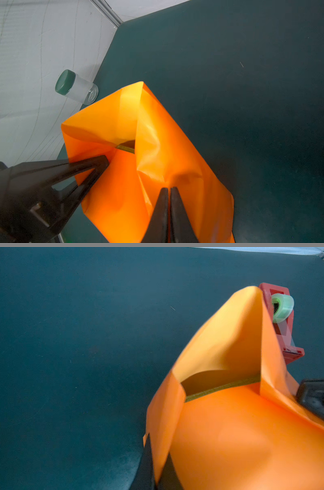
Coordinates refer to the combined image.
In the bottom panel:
How far ahead of your fingertips is the red tape dispenser at <286, 335>, counting only the way the gripper faces? Tell me briefly.
=> About 0.170 metres, forward only.
Must the jaws be moved left so they line up with the red tape dispenser at <286, 335>?
=> no
